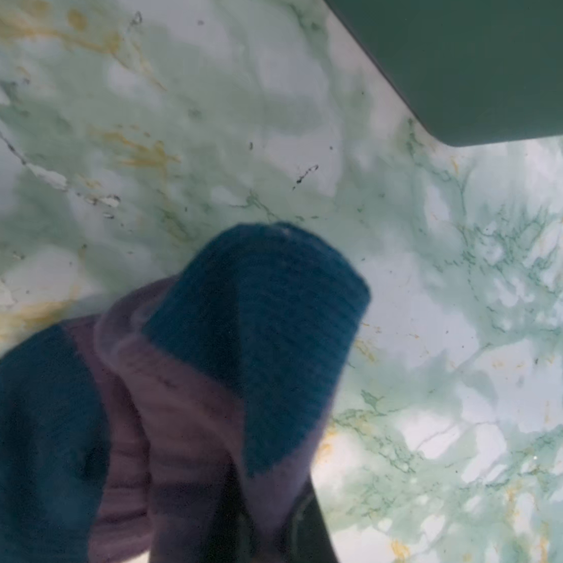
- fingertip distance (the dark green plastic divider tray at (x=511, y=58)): 141 millimetres
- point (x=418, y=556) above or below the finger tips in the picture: below
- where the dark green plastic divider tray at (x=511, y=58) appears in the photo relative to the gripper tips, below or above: above
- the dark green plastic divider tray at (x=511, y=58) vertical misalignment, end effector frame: up by 96 millimetres
